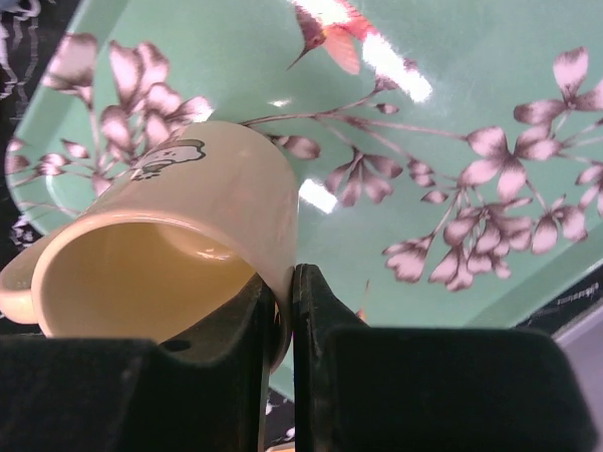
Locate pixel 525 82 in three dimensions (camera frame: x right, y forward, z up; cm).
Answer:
(11.8, 20.5, 7.6)

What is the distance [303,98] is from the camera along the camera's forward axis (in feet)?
0.715

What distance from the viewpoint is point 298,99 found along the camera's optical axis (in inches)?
8.59

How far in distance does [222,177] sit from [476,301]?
8.16 inches

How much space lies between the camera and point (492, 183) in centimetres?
22.9

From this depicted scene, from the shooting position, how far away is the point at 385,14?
0.197m

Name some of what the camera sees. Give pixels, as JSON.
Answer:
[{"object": "yellow mug", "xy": [178, 234]}]

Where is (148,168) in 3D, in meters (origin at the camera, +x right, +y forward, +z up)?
(-0.052, 0.134, 0.019)

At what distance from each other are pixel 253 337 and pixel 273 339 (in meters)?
0.041

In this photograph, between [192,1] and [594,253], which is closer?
[192,1]

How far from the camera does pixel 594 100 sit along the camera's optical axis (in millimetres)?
206

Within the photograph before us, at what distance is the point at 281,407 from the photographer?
1.075 feet

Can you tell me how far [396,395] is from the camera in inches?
1.19

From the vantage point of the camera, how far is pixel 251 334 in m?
0.081

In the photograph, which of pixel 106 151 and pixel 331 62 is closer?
pixel 331 62

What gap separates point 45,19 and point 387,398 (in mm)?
268

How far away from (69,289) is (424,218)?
190 millimetres

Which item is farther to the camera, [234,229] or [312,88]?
[312,88]
